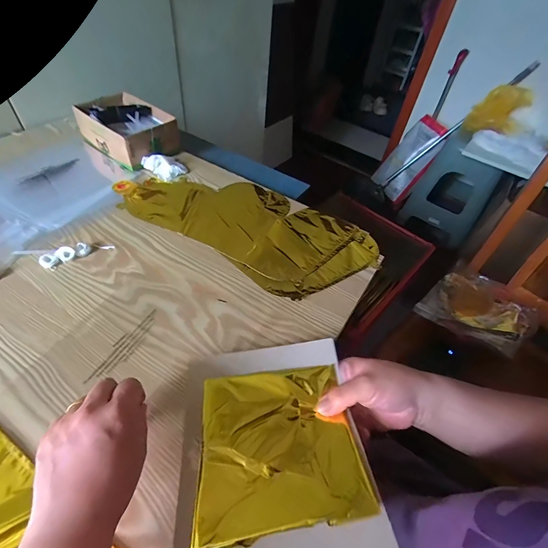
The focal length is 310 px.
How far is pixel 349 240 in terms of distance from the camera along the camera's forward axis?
1.744ft

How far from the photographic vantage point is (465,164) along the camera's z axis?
157.5cm

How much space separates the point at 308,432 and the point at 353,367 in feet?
0.267

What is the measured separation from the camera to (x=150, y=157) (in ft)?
2.012

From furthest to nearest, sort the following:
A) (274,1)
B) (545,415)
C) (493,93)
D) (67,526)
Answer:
(493,93), (274,1), (545,415), (67,526)

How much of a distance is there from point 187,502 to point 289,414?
0.111 m

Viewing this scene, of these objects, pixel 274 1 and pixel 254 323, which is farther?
pixel 274 1

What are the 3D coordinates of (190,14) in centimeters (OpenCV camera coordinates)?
(-24.1, -75.1, 89.3)

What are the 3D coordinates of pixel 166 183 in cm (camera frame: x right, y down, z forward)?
(-21.0, -17.7, 60.2)

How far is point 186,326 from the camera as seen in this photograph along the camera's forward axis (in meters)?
0.401

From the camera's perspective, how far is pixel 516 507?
0.186 metres

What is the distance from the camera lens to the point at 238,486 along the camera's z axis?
25.6 centimetres

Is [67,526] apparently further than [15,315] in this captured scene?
No

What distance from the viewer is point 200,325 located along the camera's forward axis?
0.403 meters

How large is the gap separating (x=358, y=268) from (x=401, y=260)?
0.616 metres

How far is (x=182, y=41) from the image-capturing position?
94.5 cm

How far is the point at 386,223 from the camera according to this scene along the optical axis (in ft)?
3.282

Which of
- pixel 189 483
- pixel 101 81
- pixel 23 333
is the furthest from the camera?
pixel 101 81

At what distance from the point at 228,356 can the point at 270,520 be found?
152mm

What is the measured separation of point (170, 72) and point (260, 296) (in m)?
0.926

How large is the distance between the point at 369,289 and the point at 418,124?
5.368 ft

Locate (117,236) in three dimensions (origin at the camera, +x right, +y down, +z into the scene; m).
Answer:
(-0.252, -0.060, 0.497)

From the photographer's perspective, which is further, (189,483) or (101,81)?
(101,81)
